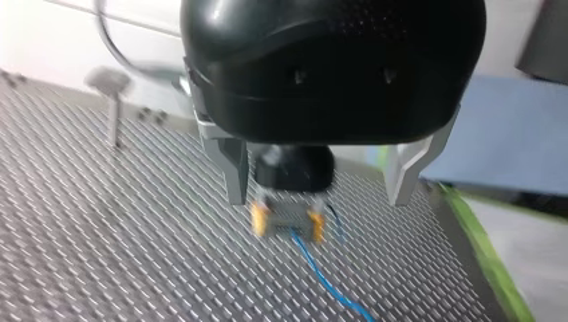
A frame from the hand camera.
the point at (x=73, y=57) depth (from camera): 0.98 meters
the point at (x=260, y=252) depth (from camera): 0.49 meters
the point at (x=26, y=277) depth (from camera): 0.37 meters
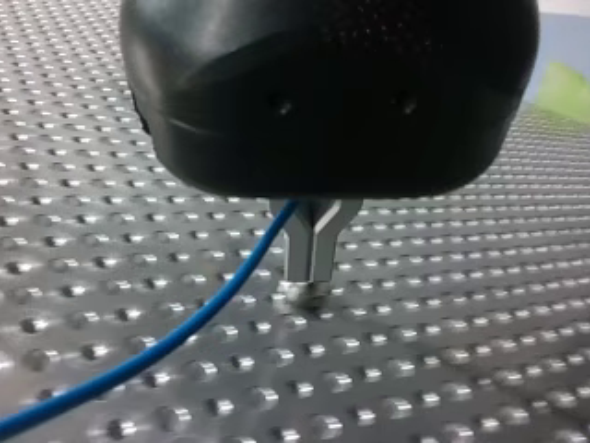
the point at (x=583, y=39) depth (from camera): 0.90 meters
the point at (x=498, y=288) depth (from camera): 0.27 meters
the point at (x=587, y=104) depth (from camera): 0.71 meters
